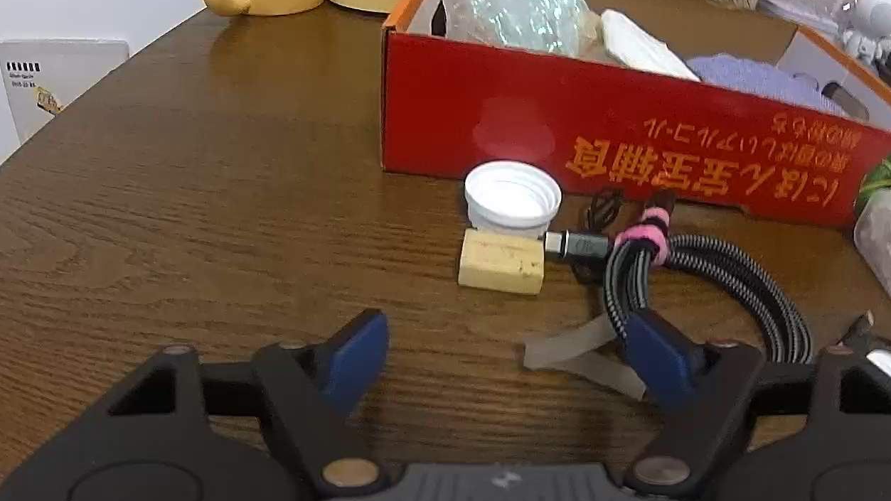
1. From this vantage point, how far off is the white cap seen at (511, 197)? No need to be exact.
Around 22 centimetres
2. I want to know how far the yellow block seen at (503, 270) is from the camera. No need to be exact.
Around 19 centimetres
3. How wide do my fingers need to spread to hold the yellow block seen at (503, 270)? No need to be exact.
Around 2 centimetres
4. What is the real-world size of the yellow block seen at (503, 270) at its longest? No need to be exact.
Around 3 centimetres
